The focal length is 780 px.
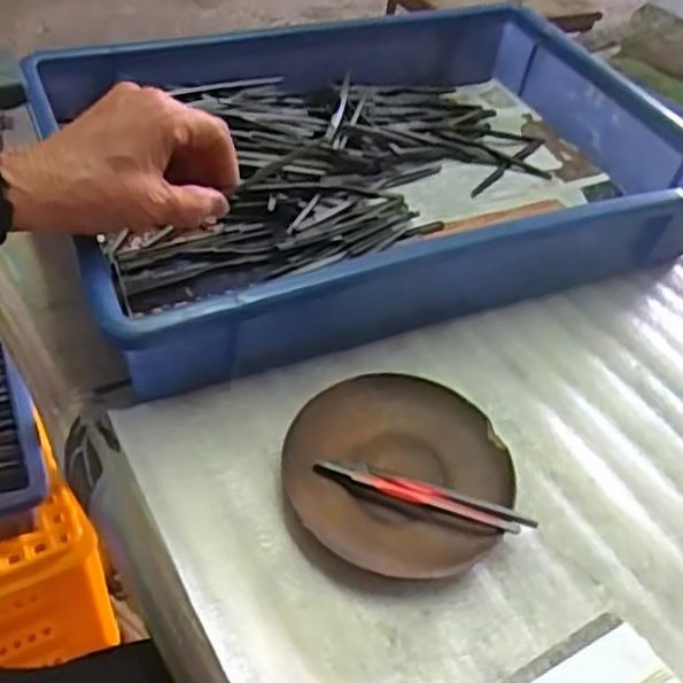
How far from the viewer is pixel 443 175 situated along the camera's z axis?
60.2cm

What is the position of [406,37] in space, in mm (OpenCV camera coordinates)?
(54, -251, 630)

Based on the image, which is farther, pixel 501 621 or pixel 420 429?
pixel 420 429

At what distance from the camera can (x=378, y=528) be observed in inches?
15.43

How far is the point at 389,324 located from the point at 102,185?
0.187 meters

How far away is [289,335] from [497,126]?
32.7 centimetres

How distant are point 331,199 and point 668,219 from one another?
22.2cm

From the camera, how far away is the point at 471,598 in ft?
1.247

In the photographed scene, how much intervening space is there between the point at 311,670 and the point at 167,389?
0.534ft

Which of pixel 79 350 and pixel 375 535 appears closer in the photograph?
pixel 375 535

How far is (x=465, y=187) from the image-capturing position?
23.47 inches

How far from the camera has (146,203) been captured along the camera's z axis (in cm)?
39.0

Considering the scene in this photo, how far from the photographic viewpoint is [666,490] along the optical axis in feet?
1.411

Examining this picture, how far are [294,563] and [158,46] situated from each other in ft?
1.237

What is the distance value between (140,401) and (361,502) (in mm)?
133

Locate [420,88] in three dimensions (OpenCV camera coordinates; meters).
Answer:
(0.068, -0.216, 0.656)

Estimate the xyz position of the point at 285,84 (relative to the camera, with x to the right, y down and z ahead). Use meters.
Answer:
(-0.044, -0.204, 0.605)

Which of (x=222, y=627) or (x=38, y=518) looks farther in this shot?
(x=38, y=518)

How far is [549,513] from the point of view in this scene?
411 millimetres

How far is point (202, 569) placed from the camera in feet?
1.195

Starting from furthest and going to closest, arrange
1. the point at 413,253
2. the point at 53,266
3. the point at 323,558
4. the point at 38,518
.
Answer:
1. the point at 38,518
2. the point at 53,266
3. the point at 413,253
4. the point at 323,558

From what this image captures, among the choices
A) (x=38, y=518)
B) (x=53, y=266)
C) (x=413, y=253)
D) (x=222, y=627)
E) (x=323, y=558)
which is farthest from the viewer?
(x=38, y=518)

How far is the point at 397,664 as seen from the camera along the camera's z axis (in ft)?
1.168
